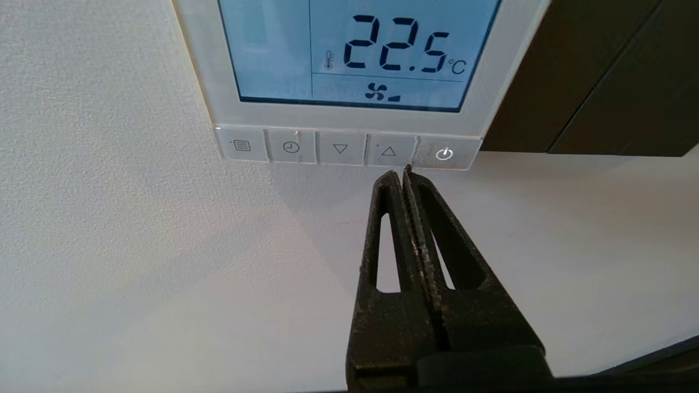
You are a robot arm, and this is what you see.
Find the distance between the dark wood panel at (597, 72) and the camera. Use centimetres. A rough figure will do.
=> 10 centimetres.
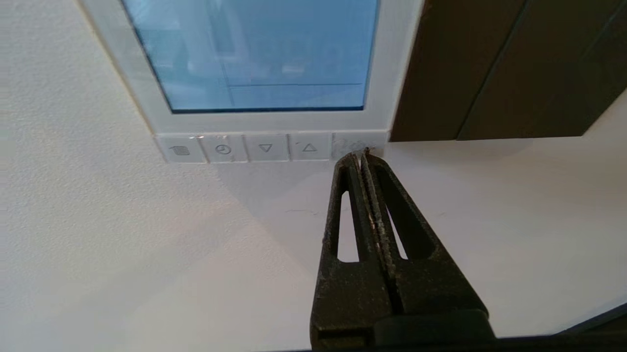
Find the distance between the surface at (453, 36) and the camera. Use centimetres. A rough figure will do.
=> 9 centimetres.
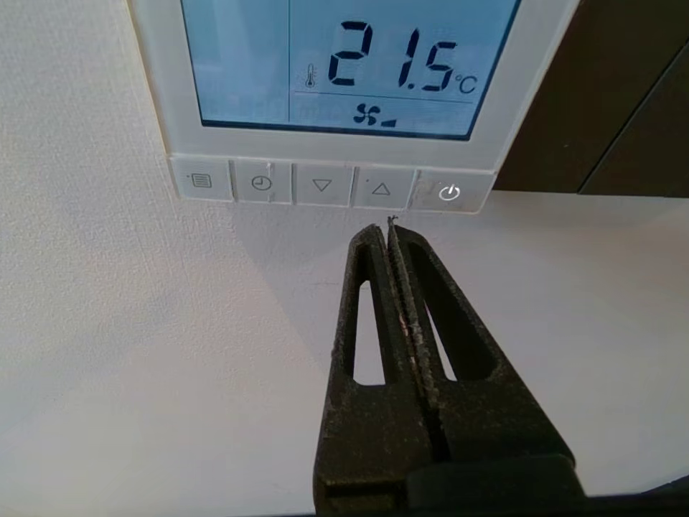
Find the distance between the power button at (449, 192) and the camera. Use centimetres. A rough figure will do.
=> 13 centimetres.
